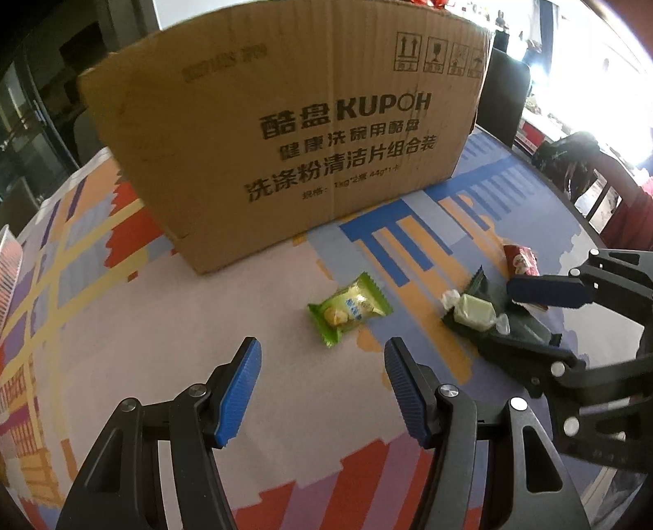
For the spot at pixel 241,375 versus the spot at pixel 140,327, closer to the camera is the spot at pixel 241,375.
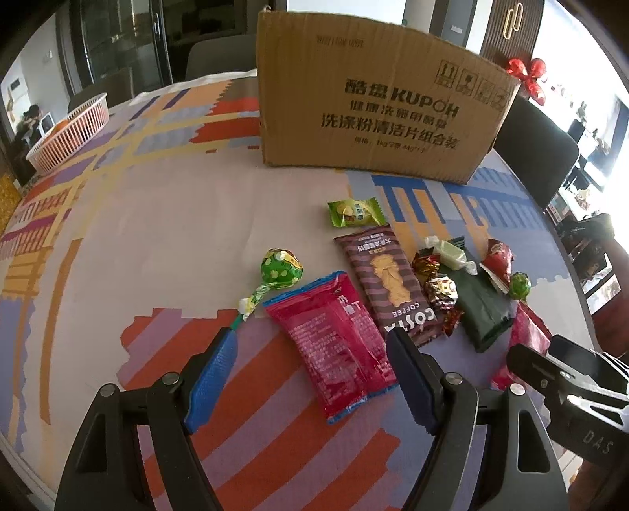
For the spot at pixel 454,106 versus the spot at pixel 397,425, closer to the camera is the spot at pixel 397,425.
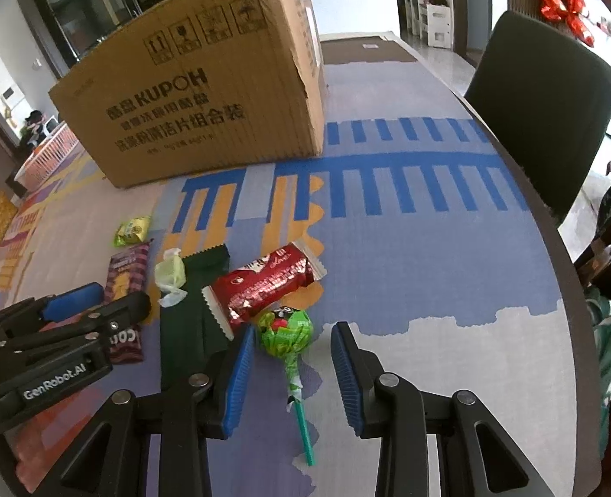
For the spot at pixel 484,271 versus the spot at pixel 126,148, closer to the camera is the spot at pixel 484,271.
